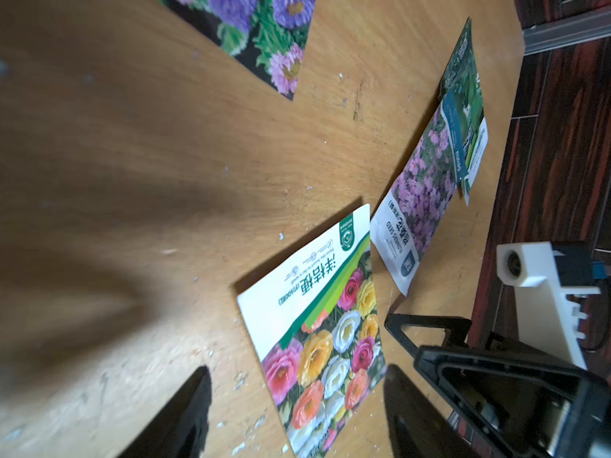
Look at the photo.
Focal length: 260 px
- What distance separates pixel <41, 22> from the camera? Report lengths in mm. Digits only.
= 71
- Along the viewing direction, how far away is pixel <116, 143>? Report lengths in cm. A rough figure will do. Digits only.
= 9
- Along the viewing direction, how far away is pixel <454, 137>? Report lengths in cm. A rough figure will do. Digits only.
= 30
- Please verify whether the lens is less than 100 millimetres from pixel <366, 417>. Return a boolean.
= false
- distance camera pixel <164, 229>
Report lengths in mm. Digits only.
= 104
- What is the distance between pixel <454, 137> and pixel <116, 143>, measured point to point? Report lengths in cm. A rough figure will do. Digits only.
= 32
